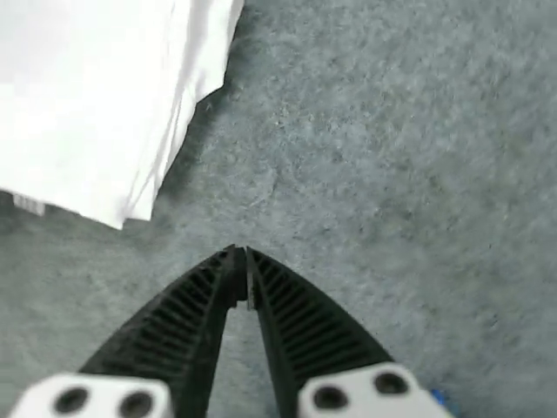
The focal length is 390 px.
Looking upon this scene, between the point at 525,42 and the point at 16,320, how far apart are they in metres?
0.322

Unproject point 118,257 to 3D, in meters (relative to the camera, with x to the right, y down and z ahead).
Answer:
(-0.087, 0.030, 0.224)

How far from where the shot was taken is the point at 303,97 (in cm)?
21.2

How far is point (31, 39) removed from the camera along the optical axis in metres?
0.197

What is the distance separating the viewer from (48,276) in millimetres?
222

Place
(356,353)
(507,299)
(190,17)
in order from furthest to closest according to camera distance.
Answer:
(507,299), (190,17), (356,353)

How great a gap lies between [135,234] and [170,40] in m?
0.105

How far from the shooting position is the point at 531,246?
23.6 cm

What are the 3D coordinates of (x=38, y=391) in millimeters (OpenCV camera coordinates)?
(-43, 35, 73)

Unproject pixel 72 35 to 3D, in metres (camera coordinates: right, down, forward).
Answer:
(-0.100, -0.084, 0.198)

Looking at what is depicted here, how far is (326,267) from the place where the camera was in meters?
0.232

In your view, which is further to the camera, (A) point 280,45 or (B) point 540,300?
(B) point 540,300

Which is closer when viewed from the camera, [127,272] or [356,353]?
[356,353]

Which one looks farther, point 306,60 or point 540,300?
point 540,300

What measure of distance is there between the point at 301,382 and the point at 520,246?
0.210m

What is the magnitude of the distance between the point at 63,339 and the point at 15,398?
53mm

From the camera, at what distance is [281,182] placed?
220 millimetres

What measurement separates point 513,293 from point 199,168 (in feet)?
0.664

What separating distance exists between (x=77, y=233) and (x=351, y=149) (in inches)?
6.27

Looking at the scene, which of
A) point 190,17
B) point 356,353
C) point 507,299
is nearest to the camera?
point 356,353

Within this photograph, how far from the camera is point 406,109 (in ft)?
0.711

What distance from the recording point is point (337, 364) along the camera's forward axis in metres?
0.084

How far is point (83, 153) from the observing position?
0.210 meters
